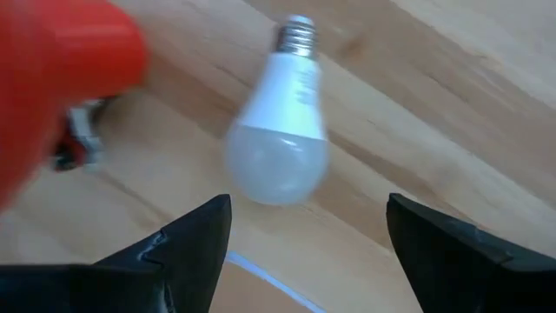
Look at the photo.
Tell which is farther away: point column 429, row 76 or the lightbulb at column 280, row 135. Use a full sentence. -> Depth comparison of point column 429, row 76 and the lightbulb at column 280, row 135: the farther is point column 429, row 76.
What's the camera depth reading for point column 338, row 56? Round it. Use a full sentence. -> From the lens, point column 338, row 56 is about 7 inches away.
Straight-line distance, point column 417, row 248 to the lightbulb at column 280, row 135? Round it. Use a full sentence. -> Point column 417, row 248 and the lightbulb at column 280, row 135 are 3 inches apart.
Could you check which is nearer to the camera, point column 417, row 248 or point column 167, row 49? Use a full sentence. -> From the camera's viewpoint, the closer of point column 417, row 248 and point column 167, row 49 is point column 417, row 248.
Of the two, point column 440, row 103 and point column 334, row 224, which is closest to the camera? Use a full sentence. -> Looking at point column 440, row 103 and point column 334, row 224, what sits nearer the lens is point column 440, row 103.
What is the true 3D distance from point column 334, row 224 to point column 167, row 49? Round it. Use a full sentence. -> Between point column 334, row 224 and point column 167, row 49, the distance is 7 inches.
